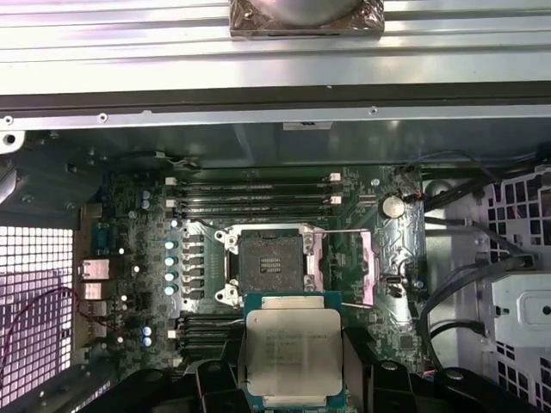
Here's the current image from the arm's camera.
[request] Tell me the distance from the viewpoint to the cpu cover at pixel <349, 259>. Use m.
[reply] ~0.314 meters
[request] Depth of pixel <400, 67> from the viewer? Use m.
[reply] ~0.350 meters
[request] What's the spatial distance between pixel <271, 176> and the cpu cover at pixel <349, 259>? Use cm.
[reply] ~10.5 centimeters
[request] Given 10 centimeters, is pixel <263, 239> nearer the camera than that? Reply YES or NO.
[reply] NO
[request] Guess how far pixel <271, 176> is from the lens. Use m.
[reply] ~0.320 meters
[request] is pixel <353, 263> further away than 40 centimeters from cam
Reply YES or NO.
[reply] NO
